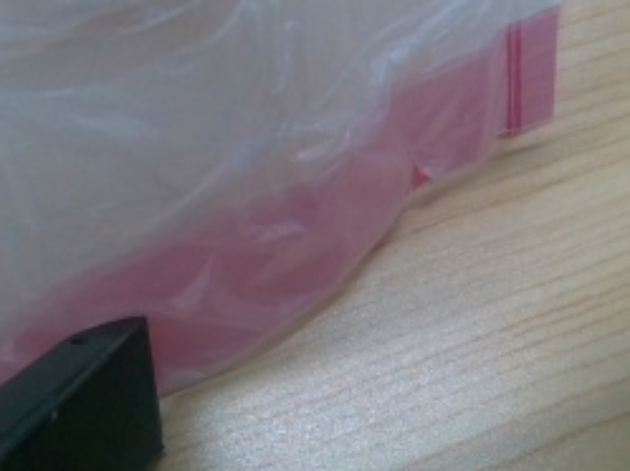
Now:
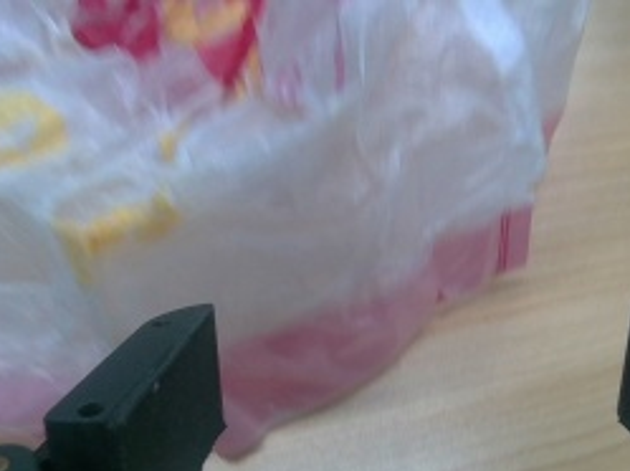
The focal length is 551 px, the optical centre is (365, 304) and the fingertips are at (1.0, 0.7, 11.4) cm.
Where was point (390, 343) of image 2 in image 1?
[337, 256]
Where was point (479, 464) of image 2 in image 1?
[501, 427]
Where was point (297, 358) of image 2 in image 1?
[179, 297]
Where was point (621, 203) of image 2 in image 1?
out of view
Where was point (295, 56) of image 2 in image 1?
out of view
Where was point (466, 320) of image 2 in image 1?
[465, 207]
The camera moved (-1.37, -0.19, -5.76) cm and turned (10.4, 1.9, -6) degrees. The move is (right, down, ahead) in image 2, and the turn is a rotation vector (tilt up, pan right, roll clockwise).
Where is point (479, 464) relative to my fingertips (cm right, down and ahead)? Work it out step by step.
Match in image 1: (501, 427)
Lens distortion: small
Corrected for the turn = (501, 427) rotated by (-10.4, -1.9, 6) degrees = (470, 550)
Parallax in y = 550 - 464 = 86 px
Pixels from centre = 550 - 304 = 246 px
Depth = (focal length * move down - pixels from centre * move ahead) / parallax = (551 * (-0.19) - 246 * (-5.76)) / 86 = (-104.69 - (-1416.96)) / 86 = 1312.27 / 86 = 15.3 cm
Right of the camera = (x - centre x) * depth / focal length = (479 - 365) * 15.3 / 551 = 3.2 cm
Down from the camera = (y - centre y) * depth / focal length = (464 - 304) * 15.3 / 551 = 4.4 cm
Offset = (right, down, depth) - fingertips = (3.2, 4.4, 15.3) - (1.0, 0.7, 11.4) = (2.2, 3.7, 3.9) cm
Between the fingers? no
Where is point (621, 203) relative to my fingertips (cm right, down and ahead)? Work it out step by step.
Match in image 1: out of view, so can't triangulate
Depth by eye ~ 22.1 cm
Right of the camera = (x - centre x) * depth / focal length = (621 - 365) * 22.1 / 551 = 10.3 cm
Down from the camera = (y - centre y) * depth / focal length = (203 - 304) * 22.1 / 551 = -4.1 cm
Offset = (right, down, depth) - fingertips = (10.3, -4.1, 22.1) - (1.0, 0.7, 11.4) = (9.3, -4.8, 10.7) cm
Between the fingers? no
